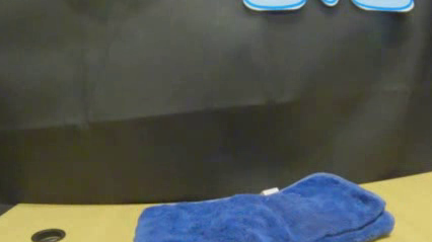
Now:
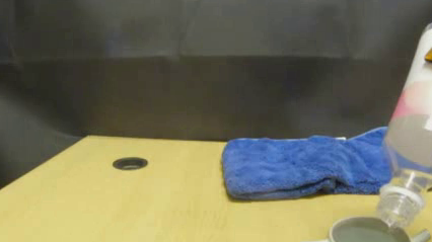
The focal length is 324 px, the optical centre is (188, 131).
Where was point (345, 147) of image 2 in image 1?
[266, 206]
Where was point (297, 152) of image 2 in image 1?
[211, 218]
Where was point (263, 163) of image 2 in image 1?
[169, 236]
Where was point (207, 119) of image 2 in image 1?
[129, 184]
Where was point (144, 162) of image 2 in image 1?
[62, 234]
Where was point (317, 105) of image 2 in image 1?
[243, 156]
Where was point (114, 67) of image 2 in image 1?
[28, 135]
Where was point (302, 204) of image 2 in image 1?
out of view
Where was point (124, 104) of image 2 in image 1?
[44, 172]
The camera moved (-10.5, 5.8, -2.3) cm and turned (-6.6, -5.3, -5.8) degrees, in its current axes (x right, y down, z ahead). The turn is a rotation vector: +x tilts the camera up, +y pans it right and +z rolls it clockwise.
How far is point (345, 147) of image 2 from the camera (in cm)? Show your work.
Same point in image 1: (266, 206)
Lens distortion: too large to triangulate
Estimated depth: about 48.1 cm
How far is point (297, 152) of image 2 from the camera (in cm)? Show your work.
Same point in image 1: (211, 218)
Lens distortion: too large to triangulate
Estimated depth: about 48.9 cm
